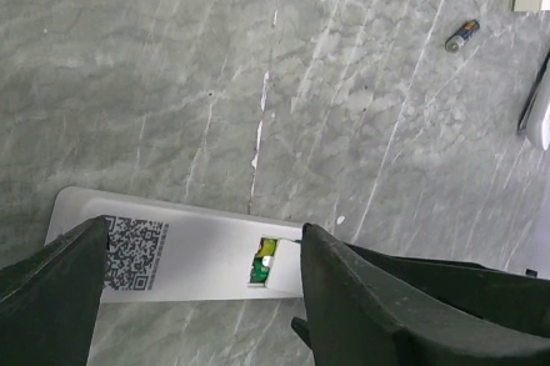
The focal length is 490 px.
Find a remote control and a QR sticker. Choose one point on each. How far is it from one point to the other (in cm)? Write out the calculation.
Remote control: at (545, 104), depth ≈ 49.5 cm
QR sticker: at (138, 241), depth ≈ 16.9 cm
Gap across the image ≈ 37.1 cm
Depth gap = 49.5 - 16.9 = 32.6 cm
Total distance = √(gap across the image² + depth gap²) = √(37.1² + 32.6²) = 49.4 cm
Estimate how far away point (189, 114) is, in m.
0.200
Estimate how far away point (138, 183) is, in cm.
18.9
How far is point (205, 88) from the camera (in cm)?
20.3
